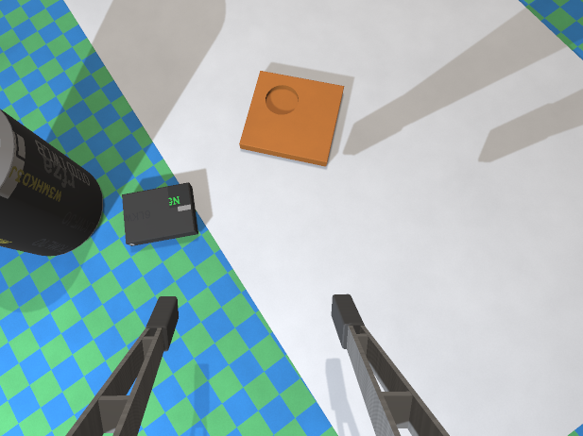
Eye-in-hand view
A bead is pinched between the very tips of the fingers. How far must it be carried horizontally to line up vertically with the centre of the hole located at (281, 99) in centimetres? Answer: 15.9
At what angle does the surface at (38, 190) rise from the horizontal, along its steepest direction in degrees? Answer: 90
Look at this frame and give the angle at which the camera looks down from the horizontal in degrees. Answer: 76
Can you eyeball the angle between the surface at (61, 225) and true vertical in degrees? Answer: 0
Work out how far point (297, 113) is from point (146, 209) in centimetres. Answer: 13.5
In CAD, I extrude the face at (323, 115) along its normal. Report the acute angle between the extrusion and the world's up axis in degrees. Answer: 0
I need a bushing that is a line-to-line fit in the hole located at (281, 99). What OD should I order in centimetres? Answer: 2.6
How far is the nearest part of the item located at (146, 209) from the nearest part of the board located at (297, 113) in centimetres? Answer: 4.8
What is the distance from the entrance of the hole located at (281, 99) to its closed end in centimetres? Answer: 0.4
